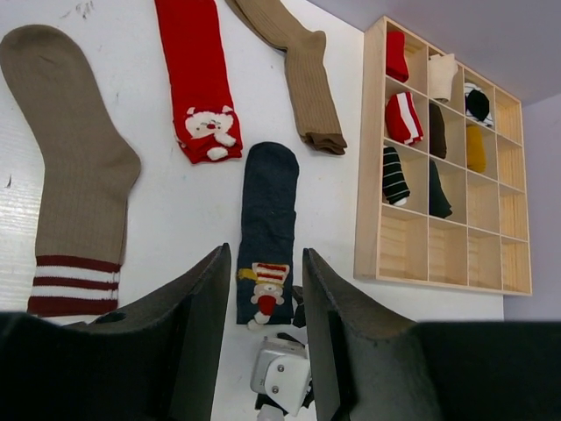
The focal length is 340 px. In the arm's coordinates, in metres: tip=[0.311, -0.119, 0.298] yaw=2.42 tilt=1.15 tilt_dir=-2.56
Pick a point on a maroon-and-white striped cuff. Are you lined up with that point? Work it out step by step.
Maroon-and-white striped cuff: pixel (71, 285)
Spot straight below the gripper: (145, 267)
Gap right in the picture: about -0.071 m
Gap up in the picture: about -0.020 m
Picture right, in the arm's axes = (cos(yaw), sin(yaw)) = (cos(2.42), sin(2.42)) = (-0.751, 0.661)
Picture up, in the arm's axes = (-sin(yaw), cos(yaw)) = (-0.661, -0.751)
Move = gap right * picture right + gap up * picture up = -0.071 * (-0.751, 0.661) + (-0.020) * (-0.661, -0.751) = (0.067, -0.032) m
New position = tip + move = (0.311, -0.119) + (0.067, -0.032) = (0.378, -0.151) m
Distance to move = sqrt(0.067^2 + (-0.032)^2) = 0.074 m
Lined up (within 0.02 m)? 0.074 >= 0.02, so no
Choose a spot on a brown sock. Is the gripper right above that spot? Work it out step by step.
Brown sock: pixel (92, 168)
Spot straight below the gripper: (145, 267)
Gap right in the picture: about -0.066 m
Gap up in the picture: about 0.102 m
Picture right, in the arm's axes = (cos(yaw), sin(yaw)) = (cos(2.42), sin(2.42)) = (-0.751, 0.661)
Picture up, in the arm's axes = (-sin(yaw), cos(yaw)) = (-0.661, -0.751)
Move = gap right * picture right + gap up * picture up = -0.066 * (-0.751, 0.661) + 0.102 * (-0.661, -0.751) = (-0.018, -0.120) m
New position = tip + move = (0.311, -0.119) + (-0.018, -0.120) = (0.293, -0.239) m
Distance to move = sqrt((-0.018)^2 + (-0.120)^2) = 0.121 m
Lined up (within 0.02 m)? 0.121 >= 0.02, so no
